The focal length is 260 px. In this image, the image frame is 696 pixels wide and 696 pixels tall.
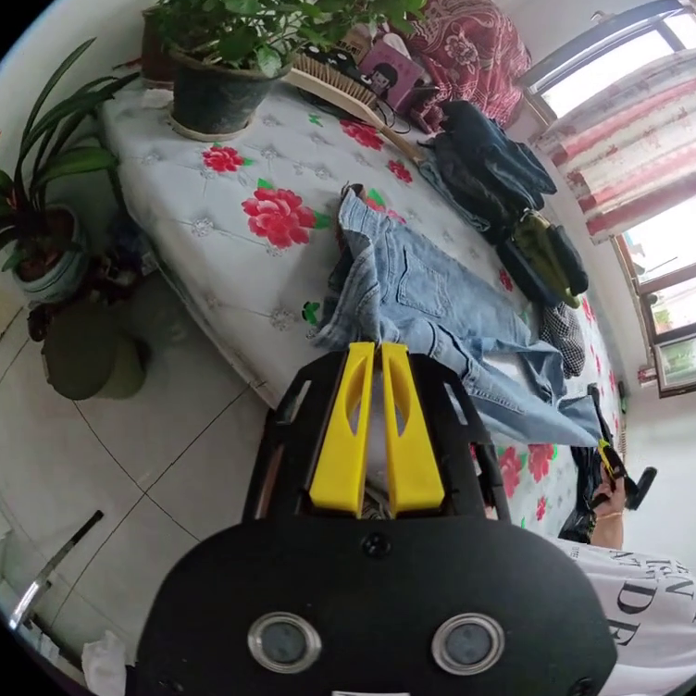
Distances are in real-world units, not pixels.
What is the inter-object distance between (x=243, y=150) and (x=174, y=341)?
950 millimetres

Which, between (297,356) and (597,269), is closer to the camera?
(297,356)

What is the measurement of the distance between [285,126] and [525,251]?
87.4cm

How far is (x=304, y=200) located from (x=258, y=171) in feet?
0.391

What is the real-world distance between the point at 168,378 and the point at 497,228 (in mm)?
1490

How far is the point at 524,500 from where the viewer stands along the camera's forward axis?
60.1 centimetres

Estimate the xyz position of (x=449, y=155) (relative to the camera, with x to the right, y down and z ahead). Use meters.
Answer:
(0.301, -0.607, 0.640)

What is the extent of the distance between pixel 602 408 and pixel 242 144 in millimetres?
2365

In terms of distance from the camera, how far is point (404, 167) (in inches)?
27.04

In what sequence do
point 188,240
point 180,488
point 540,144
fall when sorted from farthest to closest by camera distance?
point 540,144
point 180,488
point 188,240

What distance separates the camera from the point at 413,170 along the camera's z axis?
0.706 m

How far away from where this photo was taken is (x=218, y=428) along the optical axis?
41.78 inches

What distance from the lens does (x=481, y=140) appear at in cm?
54.4

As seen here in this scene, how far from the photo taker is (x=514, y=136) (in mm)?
1319

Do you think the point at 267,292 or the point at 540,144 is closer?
the point at 267,292

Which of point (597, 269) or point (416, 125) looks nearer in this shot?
point (416, 125)

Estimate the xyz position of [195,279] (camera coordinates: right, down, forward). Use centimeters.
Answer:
(-25.7, -11.0, 39.0)

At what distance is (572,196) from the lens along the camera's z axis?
131.4cm

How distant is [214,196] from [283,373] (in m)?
0.341

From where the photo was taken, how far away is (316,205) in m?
0.499

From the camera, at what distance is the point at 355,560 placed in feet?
0.145

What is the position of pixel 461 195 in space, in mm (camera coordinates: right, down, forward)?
(364, -510, 720)

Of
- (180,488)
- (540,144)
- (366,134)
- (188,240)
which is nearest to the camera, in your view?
(188,240)
